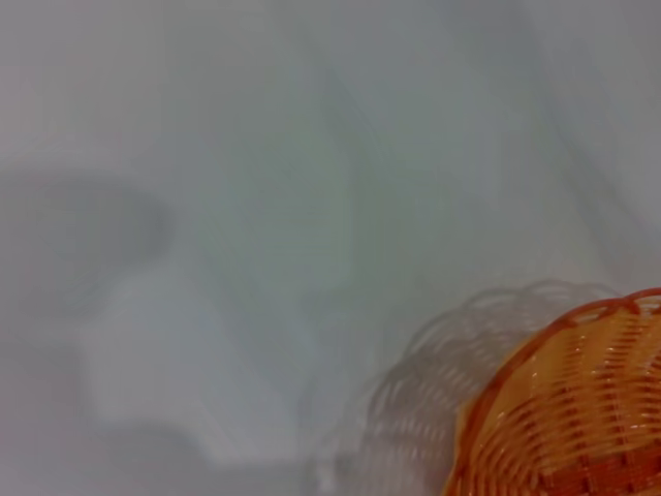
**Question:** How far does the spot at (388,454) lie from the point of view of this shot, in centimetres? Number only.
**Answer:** 23.8

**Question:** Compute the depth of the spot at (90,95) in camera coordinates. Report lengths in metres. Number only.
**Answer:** 0.225

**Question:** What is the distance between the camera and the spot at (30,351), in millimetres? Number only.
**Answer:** 202

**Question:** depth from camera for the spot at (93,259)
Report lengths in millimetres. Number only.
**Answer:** 214

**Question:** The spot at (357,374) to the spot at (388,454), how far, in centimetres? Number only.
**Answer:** 3.2

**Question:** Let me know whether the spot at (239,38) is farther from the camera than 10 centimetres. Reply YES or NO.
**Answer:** YES.

